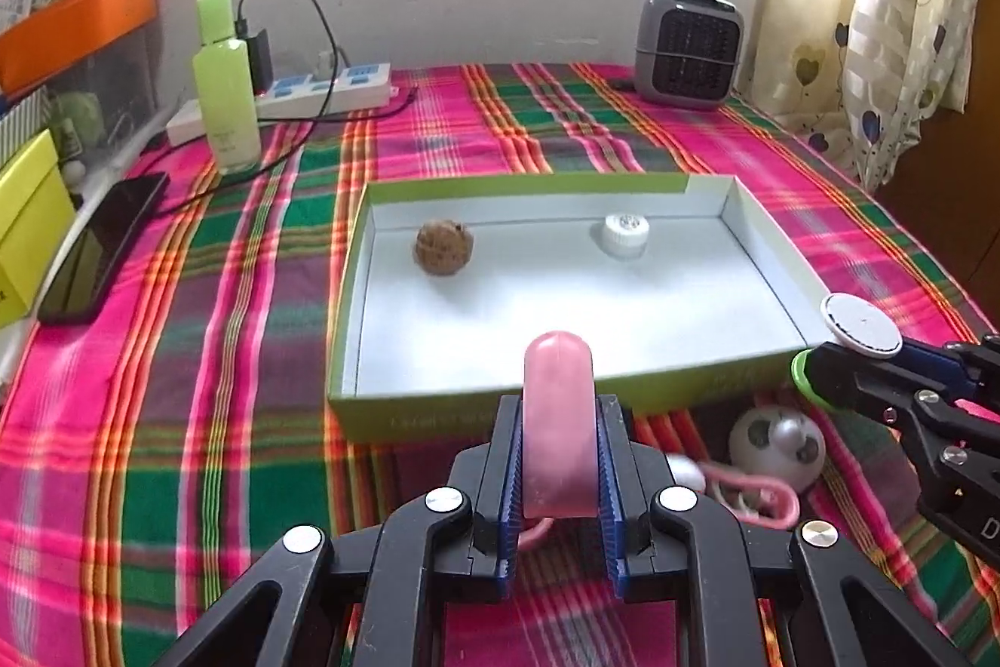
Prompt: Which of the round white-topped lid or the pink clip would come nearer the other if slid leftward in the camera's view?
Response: the round white-topped lid

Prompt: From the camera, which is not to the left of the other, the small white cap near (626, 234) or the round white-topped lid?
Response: the round white-topped lid

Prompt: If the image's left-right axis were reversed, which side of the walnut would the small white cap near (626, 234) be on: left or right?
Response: left

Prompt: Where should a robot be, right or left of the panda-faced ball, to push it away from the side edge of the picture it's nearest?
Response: right

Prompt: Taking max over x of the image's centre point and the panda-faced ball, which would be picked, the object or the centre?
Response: the object

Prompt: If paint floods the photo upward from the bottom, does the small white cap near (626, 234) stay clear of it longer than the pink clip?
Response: yes

